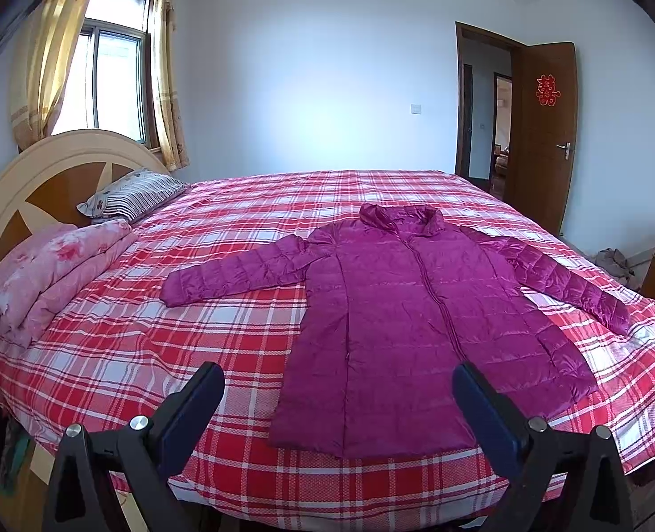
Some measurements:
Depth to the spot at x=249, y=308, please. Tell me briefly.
Looking through the camera, the spot at x=249, y=308 is about 19.0 inches away.
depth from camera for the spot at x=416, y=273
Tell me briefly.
The distance between the lens and the spot at x=416, y=273 is 20.4 inches.
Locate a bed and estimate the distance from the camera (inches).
x=165, y=348, 15.3 inches
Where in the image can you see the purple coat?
x=406, y=326
